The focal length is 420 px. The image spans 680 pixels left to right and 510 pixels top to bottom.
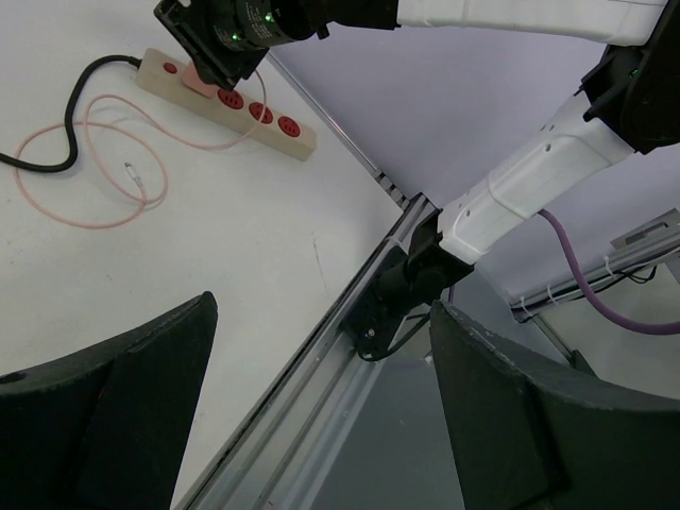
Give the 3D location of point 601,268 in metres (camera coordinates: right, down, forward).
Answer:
(0.446, 0.018, 0.698)

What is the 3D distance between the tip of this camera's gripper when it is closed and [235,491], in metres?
0.29

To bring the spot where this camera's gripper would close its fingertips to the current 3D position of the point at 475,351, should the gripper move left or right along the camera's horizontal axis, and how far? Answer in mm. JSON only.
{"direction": "right", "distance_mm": 39}

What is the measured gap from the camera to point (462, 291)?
28.73 inches

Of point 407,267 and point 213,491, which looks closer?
point 213,491

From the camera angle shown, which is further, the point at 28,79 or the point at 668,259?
the point at 668,259

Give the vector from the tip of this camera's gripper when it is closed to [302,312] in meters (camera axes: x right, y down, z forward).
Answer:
(-0.037, 0.047, 0.343)

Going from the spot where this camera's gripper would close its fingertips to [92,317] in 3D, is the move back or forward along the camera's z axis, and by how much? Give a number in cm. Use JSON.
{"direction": "forward", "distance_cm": 20.3}

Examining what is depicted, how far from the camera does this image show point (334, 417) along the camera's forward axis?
1.474ft

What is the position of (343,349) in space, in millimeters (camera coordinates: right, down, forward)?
(6, 110, 504)

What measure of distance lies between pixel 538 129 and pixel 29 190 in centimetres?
67.7

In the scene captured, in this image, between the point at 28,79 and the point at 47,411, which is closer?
the point at 47,411

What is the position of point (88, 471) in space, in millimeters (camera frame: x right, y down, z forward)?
(-45, 38, 74)

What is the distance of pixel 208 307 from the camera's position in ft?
0.47

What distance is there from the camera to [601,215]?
681 millimetres

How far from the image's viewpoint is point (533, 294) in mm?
792

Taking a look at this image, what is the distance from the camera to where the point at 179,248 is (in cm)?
43.4

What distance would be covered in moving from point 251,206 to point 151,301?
7.22 inches

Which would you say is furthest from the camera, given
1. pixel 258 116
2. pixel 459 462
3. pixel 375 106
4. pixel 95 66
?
pixel 375 106

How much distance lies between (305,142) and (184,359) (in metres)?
0.53

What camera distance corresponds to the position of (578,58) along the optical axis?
0.58m

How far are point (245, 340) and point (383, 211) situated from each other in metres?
0.36

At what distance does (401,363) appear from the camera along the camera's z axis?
0.55 meters

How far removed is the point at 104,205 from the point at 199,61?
17.4 cm

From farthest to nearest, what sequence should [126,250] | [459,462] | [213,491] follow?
[126,250]
[213,491]
[459,462]

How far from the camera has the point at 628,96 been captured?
11.75 inches

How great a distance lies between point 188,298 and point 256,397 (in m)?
0.12
